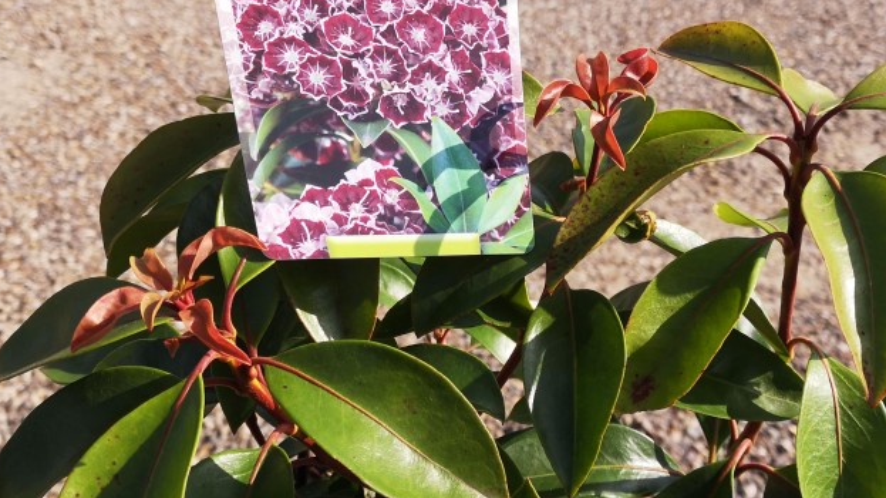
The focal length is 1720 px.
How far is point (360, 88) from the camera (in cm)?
47.7
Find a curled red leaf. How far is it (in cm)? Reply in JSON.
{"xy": [105, 315], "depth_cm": 42.6}
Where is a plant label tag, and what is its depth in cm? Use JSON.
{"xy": [363, 3], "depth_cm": 47.6}
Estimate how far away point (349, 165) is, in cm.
47.7
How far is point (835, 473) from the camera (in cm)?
48.8
